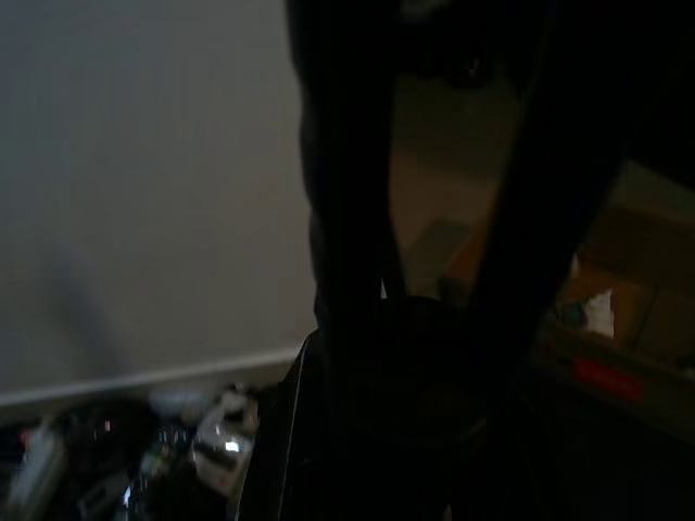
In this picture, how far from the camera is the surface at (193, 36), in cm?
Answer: 43.3 centimeters
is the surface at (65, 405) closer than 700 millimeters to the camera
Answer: no
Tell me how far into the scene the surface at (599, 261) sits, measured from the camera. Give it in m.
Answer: 0.880 meters
